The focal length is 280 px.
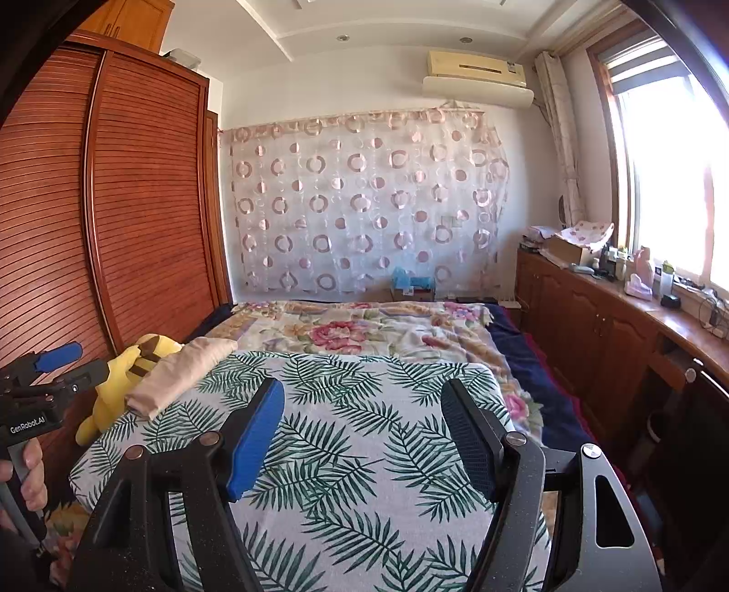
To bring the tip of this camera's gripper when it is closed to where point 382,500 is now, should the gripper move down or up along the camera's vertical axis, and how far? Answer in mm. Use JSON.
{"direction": "down", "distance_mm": 247}

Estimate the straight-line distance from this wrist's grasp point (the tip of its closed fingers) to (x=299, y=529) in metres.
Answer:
0.34

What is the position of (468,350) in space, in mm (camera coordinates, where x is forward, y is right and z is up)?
(1183, 483, -175)

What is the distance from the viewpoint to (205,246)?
125.0 centimetres

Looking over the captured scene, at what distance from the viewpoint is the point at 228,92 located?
1.77 meters

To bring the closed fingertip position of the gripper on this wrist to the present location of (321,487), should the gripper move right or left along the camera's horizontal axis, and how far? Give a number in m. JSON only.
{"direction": "left", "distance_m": 0.060}

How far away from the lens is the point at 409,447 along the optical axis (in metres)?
0.45

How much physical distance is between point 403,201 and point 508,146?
3.422 feet

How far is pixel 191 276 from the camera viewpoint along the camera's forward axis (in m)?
1.15

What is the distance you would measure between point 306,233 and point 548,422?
6.816ft

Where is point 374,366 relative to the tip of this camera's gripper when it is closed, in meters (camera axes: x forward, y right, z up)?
(0.547, 0.036, -0.099)

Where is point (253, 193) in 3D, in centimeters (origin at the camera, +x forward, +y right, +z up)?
(210.4, -89.5, 98.7)

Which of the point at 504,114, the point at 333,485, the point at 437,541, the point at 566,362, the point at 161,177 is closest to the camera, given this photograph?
the point at 437,541

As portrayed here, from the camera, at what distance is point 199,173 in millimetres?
1120

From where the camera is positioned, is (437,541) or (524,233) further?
(524,233)

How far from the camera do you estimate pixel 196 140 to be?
104.3 cm

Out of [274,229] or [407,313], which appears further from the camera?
[274,229]

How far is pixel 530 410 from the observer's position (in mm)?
806

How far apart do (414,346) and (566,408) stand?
71.0cm

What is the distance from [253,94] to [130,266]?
2006 mm

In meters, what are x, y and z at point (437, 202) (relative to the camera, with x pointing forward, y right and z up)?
(2.031, 0.610, 0.851)

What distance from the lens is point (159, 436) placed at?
42.6cm

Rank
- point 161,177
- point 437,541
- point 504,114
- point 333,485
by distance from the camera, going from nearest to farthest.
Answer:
point 437,541 < point 333,485 < point 161,177 < point 504,114

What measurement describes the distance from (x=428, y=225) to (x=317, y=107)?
1.34 m

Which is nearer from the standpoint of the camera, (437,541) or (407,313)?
(437,541)

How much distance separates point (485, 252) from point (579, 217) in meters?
0.88

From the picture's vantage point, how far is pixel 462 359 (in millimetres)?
1124
